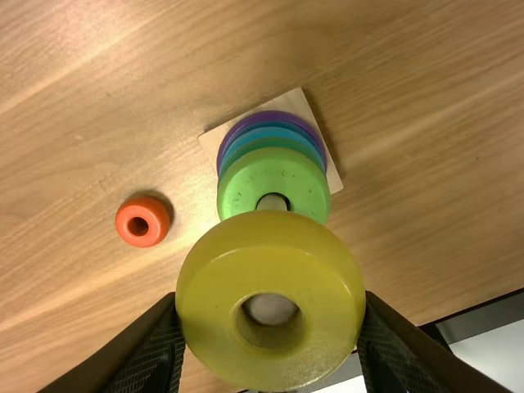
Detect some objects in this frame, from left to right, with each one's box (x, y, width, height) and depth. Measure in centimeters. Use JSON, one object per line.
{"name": "orange ring", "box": [115, 196, 55, 51], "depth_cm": 27.4}
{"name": "purple ring", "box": [217, 111, 110, 60], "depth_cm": 20.9}
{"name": "blue ring", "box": [217, 120, 110, 48], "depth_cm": 19.9}
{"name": "blue ring", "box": [222, 126, 104, 48], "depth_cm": 18.0}

